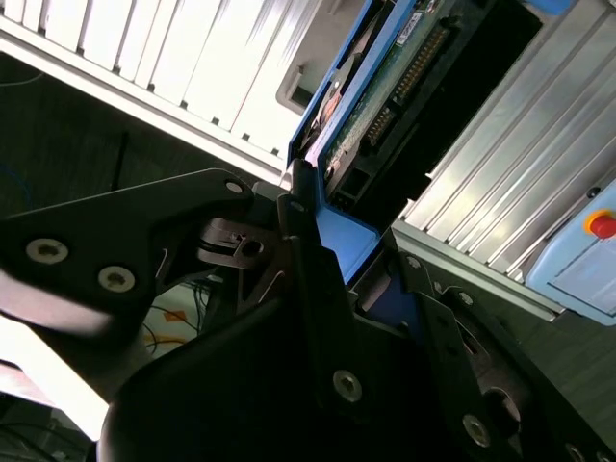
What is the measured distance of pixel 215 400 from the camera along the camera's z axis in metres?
0.061

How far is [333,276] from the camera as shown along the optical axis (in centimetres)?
9.3

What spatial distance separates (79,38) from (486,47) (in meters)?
0.449

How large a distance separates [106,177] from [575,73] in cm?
139.6

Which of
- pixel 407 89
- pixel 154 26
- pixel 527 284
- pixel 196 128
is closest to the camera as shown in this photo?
pixel 407 89

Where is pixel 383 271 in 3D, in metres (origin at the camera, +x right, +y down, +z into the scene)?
(0.026, 0.015, 0.129)

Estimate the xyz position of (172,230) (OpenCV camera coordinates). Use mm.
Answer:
(-33, 0, 93)

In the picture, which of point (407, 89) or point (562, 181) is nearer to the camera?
point (407, 89)

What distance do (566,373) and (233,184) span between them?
242.1cm

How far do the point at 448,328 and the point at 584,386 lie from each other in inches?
99.61

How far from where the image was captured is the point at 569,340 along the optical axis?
1.837 m

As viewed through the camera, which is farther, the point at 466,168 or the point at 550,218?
the point at 550,218

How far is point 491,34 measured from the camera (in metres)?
0.106

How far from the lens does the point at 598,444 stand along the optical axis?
8.8cm

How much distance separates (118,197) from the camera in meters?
0.089

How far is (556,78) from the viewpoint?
17.09 inches

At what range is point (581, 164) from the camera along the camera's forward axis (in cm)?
49.0
